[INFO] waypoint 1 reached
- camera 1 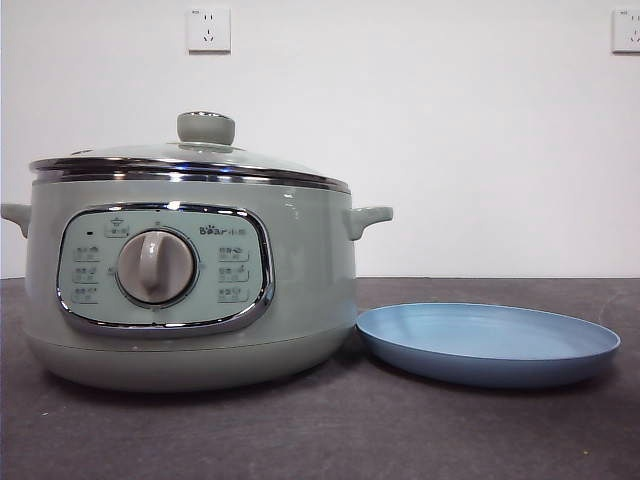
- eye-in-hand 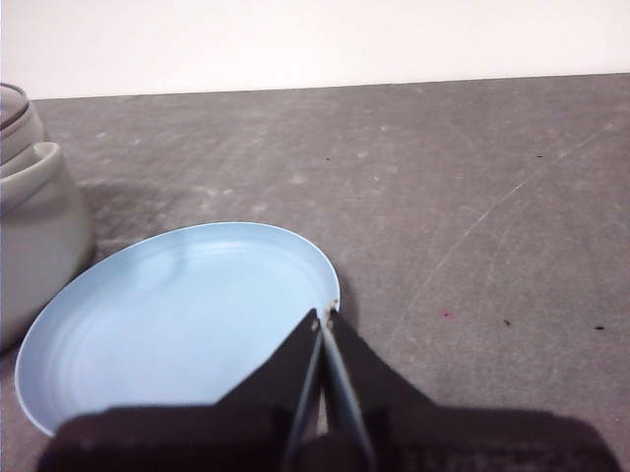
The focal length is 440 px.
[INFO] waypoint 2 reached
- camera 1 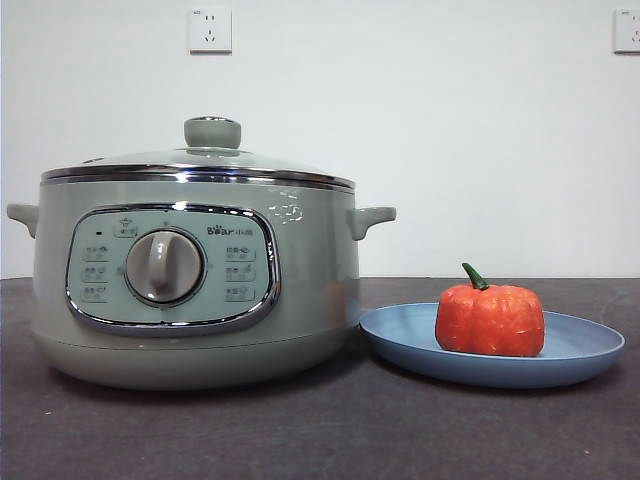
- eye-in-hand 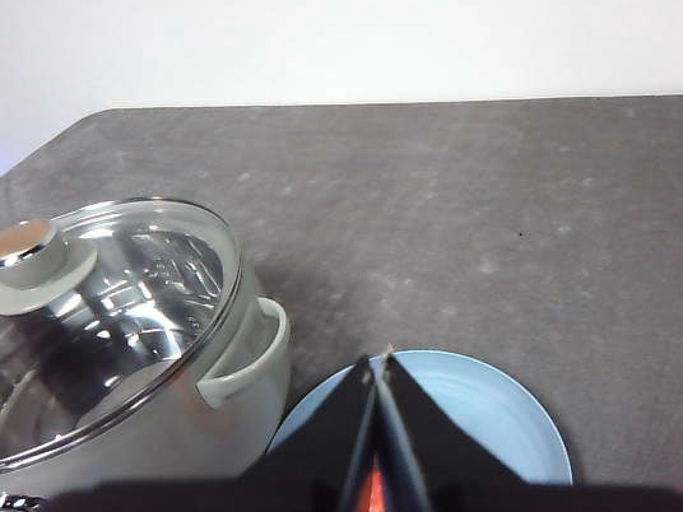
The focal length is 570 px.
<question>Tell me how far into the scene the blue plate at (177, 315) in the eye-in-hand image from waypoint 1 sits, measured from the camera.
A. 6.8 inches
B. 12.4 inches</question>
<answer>B</answer>
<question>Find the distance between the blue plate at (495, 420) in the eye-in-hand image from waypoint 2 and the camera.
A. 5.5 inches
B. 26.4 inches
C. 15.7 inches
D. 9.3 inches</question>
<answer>C</answer>
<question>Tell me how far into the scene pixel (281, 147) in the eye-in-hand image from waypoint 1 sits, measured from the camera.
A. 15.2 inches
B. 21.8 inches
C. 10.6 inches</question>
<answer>B</answer>
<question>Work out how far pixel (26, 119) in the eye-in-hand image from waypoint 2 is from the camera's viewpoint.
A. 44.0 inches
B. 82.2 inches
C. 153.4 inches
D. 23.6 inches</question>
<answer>A</answer>
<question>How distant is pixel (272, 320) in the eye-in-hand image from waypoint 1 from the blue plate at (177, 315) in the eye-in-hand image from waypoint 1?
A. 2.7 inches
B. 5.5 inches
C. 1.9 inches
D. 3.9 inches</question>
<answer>A</answer>
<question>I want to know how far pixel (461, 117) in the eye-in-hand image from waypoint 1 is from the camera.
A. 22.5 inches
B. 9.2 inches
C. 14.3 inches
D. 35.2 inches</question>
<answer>A</answer>
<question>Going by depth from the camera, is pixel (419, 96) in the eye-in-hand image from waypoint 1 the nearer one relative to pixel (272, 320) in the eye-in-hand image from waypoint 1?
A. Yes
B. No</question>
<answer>B</answer>
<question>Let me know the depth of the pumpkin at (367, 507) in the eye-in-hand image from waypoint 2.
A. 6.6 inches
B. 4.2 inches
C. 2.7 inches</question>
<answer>B</answer>
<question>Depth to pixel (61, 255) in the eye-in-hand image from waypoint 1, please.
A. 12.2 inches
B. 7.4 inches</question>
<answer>A</answer>
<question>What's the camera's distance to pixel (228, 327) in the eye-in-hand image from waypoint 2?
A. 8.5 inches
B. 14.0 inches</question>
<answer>B</answer>
